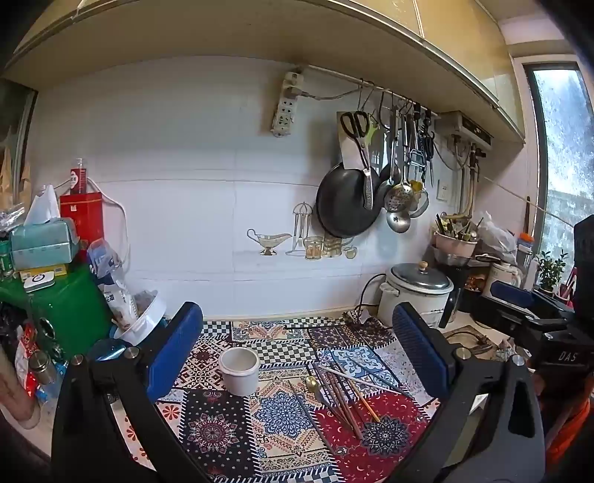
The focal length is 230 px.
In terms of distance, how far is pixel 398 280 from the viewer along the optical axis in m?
0.672

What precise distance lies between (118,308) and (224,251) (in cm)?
34.3

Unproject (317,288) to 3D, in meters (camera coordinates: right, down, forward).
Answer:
(0.066, 0.166, 0.759)

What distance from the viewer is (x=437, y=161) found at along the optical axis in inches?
31.14

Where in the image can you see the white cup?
(240, 370)

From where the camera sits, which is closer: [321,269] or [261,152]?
[261,152]

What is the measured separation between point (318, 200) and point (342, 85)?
39.1 centimetres

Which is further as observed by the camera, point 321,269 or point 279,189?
point 321,269

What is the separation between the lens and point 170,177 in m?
0.538

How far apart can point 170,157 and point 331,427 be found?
764 mm

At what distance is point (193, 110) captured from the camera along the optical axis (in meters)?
0.509

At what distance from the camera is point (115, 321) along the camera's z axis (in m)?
0.462

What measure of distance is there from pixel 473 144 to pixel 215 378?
1.274 metres

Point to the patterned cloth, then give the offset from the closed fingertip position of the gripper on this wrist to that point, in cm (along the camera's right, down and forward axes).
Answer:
(282, 412), offset (-3.2, 34.1, 26.0)

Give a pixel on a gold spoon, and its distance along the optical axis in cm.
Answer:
(311, 383), 48.0 cm

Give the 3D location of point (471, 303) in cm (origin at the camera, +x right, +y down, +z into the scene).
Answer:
(80.3, 29.4, 79.7)

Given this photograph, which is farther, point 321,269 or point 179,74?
point 321,269

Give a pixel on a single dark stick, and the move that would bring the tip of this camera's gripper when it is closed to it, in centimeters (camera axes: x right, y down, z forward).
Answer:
(307, 413), offset (2.3, 34.5, 26.2)

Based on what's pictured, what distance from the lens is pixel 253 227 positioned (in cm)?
64.5

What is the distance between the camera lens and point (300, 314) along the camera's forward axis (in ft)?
2.478

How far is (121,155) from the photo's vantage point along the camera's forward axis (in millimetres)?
470
